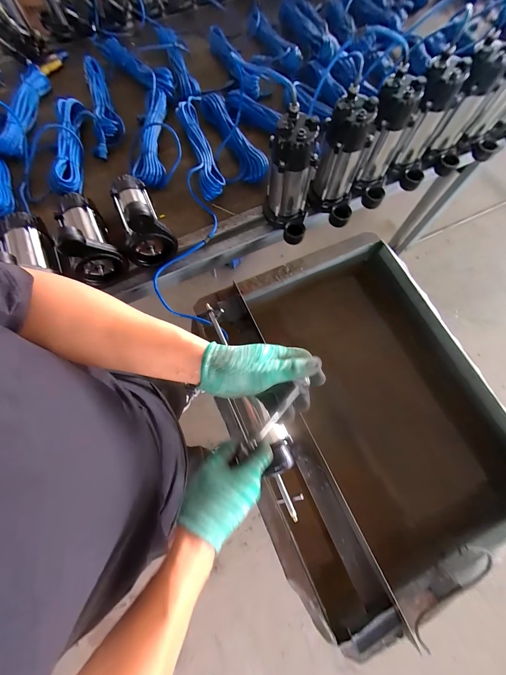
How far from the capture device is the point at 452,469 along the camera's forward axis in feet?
2.260

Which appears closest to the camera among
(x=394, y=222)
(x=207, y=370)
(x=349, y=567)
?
(x=207, y=370)

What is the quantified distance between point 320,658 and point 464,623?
0.685m

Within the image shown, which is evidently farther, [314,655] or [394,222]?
[394,222]

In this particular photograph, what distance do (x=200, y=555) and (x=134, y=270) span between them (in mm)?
630

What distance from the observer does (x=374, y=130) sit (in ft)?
1.988

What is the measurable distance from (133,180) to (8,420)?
71.0 centimetres

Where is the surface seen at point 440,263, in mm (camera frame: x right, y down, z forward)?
(1215, -479, 1651)

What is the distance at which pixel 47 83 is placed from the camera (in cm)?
89.2

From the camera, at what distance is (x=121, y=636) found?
255mm

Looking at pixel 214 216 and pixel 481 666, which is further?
pixel 481 666

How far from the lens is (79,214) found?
65.2cm

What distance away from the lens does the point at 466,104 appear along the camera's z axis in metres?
0.657

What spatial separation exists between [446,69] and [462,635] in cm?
203.5

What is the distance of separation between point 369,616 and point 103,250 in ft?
2.931

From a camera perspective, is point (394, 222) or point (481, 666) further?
point (394, 222)

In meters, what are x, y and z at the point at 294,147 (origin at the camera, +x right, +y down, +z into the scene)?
(0.084, -0.386, 0.519)

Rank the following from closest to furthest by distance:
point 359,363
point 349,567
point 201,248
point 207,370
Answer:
point 207,370 < point 349,567 < point 201,248 < point 359,363

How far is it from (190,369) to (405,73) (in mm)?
773

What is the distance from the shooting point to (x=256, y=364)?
0.956ft

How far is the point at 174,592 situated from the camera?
26.1 centimetres

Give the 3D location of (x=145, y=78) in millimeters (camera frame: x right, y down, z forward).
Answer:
(-379, -909, 895)

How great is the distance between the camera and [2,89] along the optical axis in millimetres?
954
